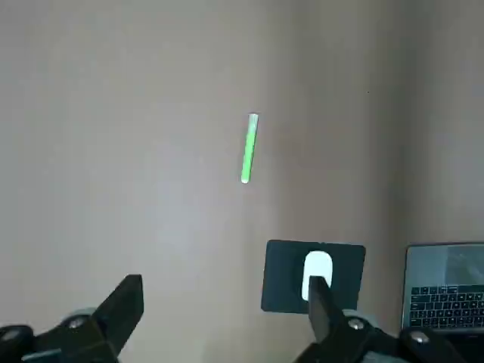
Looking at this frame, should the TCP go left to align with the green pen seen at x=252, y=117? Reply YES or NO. NO
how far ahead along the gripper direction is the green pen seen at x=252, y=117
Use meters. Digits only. 0.426
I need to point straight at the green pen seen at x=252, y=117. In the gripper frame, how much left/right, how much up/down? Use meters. 0.019 right; 0.128 up
